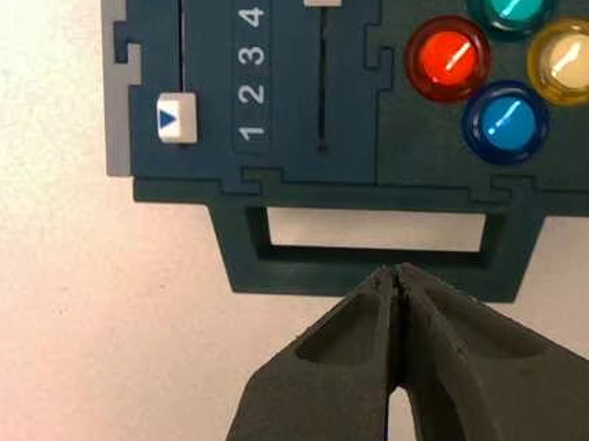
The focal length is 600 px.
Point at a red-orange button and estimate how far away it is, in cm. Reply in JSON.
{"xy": [446, 61], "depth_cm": 22.5}
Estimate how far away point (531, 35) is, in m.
0.23
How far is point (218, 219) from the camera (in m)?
0.25
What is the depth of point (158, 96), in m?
0.23
